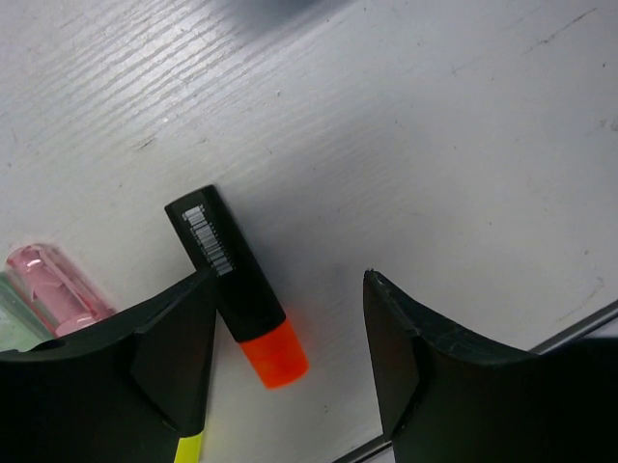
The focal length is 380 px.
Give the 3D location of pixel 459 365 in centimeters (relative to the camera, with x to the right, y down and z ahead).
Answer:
(2.4, 2.0, 5.8)

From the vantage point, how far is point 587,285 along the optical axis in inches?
8.44

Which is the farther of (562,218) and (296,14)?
(562,218)

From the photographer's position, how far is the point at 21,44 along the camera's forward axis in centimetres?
14.5

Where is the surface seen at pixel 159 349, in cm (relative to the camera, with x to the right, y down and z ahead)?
(-3.5, 2.9, 9.4)

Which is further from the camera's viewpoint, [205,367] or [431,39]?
[205,367]

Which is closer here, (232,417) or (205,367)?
(205,367)

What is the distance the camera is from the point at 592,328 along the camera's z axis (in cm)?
22.3

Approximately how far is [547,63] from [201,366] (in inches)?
7.83

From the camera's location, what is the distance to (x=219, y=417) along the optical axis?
20.8cm

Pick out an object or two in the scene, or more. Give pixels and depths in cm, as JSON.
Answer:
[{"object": "orange highlighter", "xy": [238, 280], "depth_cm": 17.1}, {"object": "pink highlighter", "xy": [53, 288], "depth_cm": 16.4}]

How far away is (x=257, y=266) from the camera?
17.7 centimetres

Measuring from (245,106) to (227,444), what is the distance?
18.3 cm

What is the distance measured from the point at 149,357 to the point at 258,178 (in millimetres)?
102

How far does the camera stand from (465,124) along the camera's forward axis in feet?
0.581

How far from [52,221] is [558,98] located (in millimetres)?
240

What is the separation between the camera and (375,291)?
12.3cm

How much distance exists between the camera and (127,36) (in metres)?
0.149
